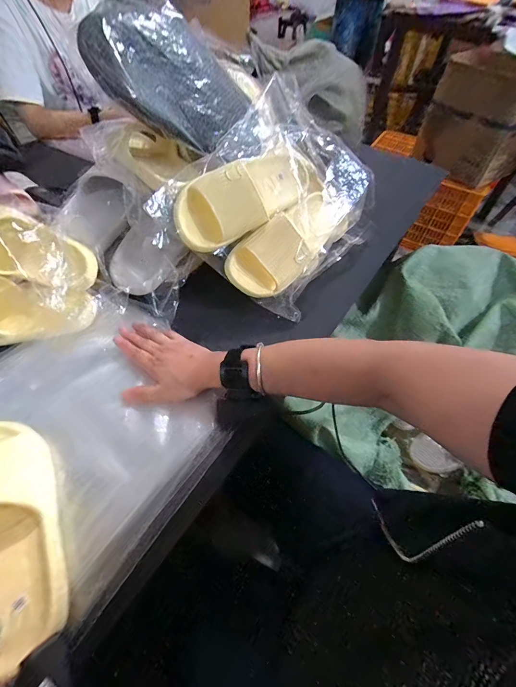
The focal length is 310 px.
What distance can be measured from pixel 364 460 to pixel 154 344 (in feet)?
1.499

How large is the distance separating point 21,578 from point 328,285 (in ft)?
2.439

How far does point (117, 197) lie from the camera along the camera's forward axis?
0.506 m

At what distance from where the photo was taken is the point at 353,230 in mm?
611

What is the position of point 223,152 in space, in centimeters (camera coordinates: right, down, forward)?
(-5.5, -30.1, 48.5)

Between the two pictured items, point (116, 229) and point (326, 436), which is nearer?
point (116, 229)

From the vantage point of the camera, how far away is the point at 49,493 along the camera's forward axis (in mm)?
349

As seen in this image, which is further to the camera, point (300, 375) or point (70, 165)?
point (70, 165)

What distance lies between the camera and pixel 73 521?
13.46 inches

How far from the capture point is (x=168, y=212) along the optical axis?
17.59 inches

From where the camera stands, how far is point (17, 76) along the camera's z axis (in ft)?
2.683

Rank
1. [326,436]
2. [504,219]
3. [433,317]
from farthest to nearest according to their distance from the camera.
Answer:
[504,219]
[433,317]
[326,436]

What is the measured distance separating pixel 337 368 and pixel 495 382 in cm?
13.4

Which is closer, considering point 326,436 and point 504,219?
point 326,436

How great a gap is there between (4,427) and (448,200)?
203.0cm

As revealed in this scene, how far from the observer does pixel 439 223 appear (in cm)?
161.0

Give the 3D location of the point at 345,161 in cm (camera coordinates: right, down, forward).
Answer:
(14.7, -30.4, 51.6)

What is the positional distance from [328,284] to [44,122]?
34.08 inches

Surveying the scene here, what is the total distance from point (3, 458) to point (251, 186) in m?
0.467

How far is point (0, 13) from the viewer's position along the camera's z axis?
2.461ft

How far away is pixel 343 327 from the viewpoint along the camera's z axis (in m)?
0.807

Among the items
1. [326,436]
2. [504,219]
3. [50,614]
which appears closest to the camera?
[50,614]

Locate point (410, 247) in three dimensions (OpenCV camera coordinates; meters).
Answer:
(0.876, -0.552, 1.776)
